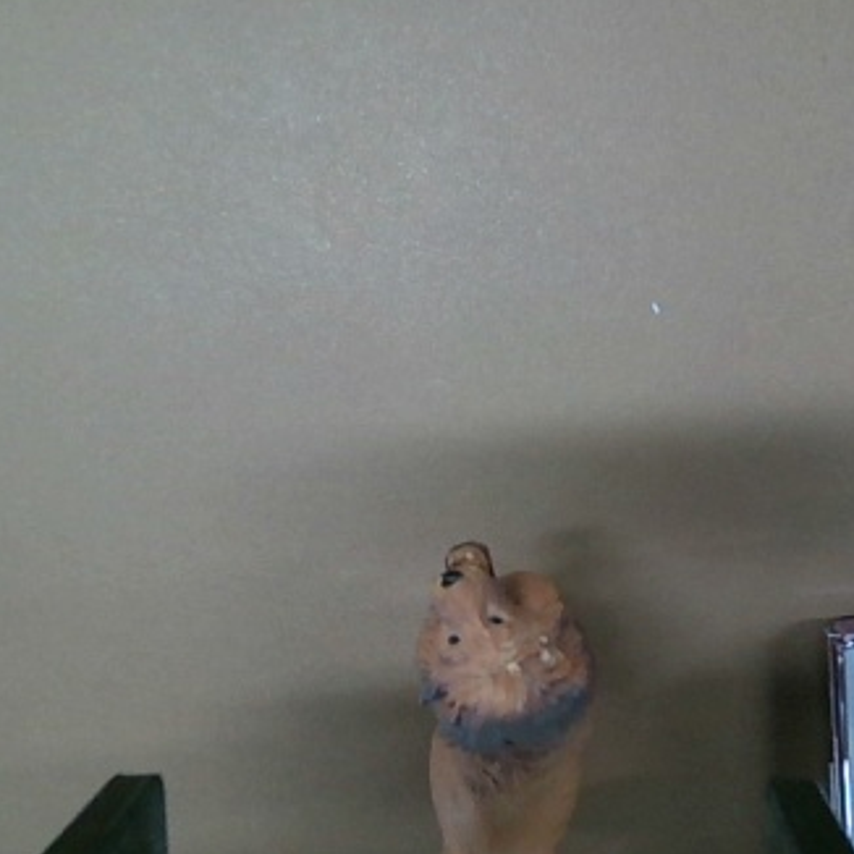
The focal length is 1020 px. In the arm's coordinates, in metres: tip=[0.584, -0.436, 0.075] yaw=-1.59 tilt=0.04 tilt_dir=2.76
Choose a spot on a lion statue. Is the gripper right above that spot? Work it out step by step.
Lion statue: pixel (501, 787)
Going straight down, the gripper lands at: (475, 757)
Error right in the image ≈ 0.004 m
Error up in the image ≈ -0.011 m
Image right, in the arm's axes = (cos(yaw), sin(yaw)) = (cos(-1.59), sin(-1.59)) = (-0.019, -1.000)
Image up, in the arm's axes = (-sin(yaw), cos(yaw)) = (1.000, -0.019)
Move = error right × image right + error up × image up = 0.004 × (-0.019, -1.000) + (-0.011) × (1.000, -0.019) = (-0.011, -0.004) m
Target = tip + move = (0.584, -0.436) + (-0.011, -0.004) = (0.573, -0.440) m
Length of the move = √((-0.011)² + (-0.004)²) = 0.012 m
Lined up (within 0.02 m)? 0.012 < 0.02, so yes
